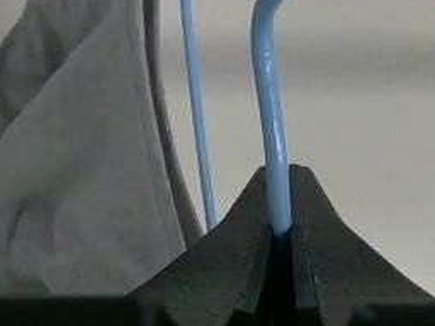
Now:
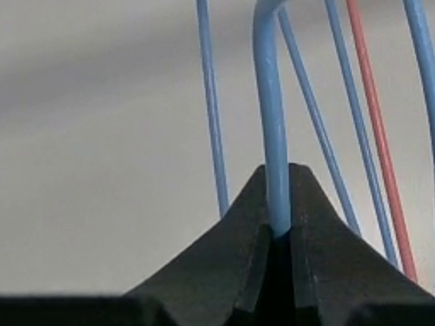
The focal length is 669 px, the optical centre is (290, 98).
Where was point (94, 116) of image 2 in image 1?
[309, 99]
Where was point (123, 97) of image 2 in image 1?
[334, 90]
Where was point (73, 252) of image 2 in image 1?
hidden
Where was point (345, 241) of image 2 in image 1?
on the gripper
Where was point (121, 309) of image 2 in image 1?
on the gripper
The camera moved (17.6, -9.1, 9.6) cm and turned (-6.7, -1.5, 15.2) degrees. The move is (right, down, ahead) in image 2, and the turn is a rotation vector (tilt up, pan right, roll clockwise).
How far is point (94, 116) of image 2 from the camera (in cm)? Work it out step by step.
Same point in image 1: (309, 99)
Lens distortion: small
With the camera's turn undone = (309, 99) rotated by (6.7, 1.5, -15.2) degrees = (316, 14)
Disparity in x = 316 − 94 = 222 px
Pixels from centre = 316 − 290 = 26 px
Depth = (focal length × move right − pixels from centre × move ahead) ÷ disparity = (669 × 17.6 − 26 × 9.6) ÷ 222 = (11774.4 − 249.6) ÷ 222 = 11524.8 ÷ 222 = 51.9 cm
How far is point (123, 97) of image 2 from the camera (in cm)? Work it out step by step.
Same point in image 1: (334, 90)
Lens distortion: small
With the camera's turn undone = (334, 90) rotated by (6.7, 1.5, -15.2) degrees = (338, -2)
Disparity in x = 338 − 123 = 215 px
Pixels from centre = 338 − 290 = 48 px
Depth = (focal length × move right − pixels from centre × move ahead) ÷ disparity = (669 × 17.6 − 48 × 9.6) ÷ 215 = (11774.4 − 460.8) ÷ 215 = 11313.6 ÷ 215 = 52.6 cm
